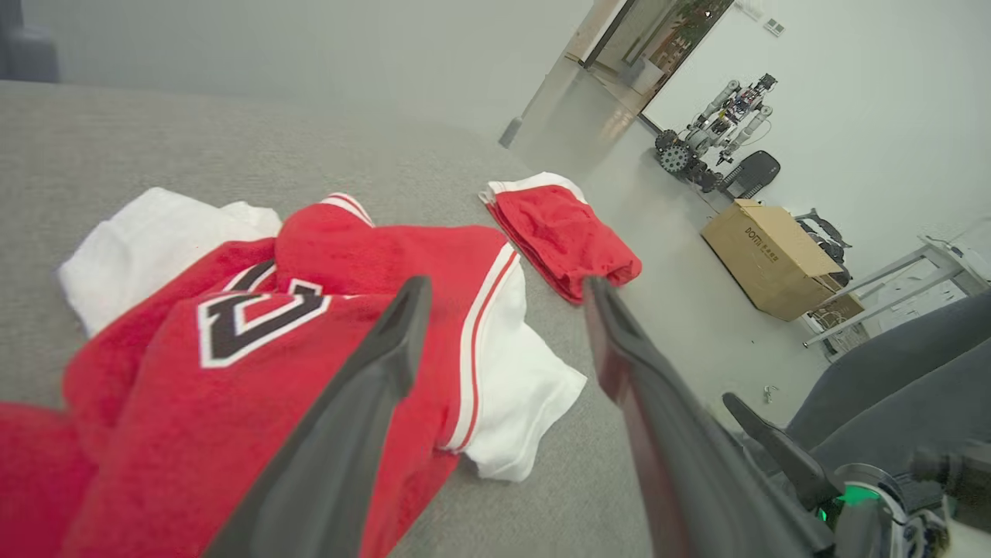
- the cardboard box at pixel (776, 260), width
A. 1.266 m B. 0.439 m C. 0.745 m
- B. 0.439 m
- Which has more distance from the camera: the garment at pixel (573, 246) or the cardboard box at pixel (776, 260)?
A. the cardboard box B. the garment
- A. the cardboard box
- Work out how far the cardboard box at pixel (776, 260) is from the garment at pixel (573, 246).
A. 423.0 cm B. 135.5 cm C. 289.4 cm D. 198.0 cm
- D. 198.0 cm
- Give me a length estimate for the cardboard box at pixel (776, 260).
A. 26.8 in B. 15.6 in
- A. 26.8 in
